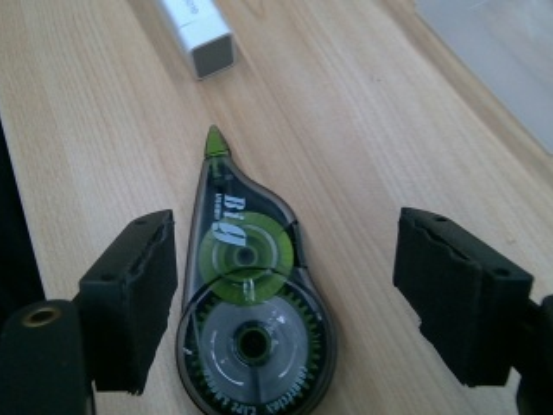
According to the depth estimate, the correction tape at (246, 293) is 11.8 centimeters from the camera.
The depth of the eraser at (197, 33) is 14.4 centimeters.
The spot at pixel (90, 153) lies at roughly 14.9 centimeters from the camera.
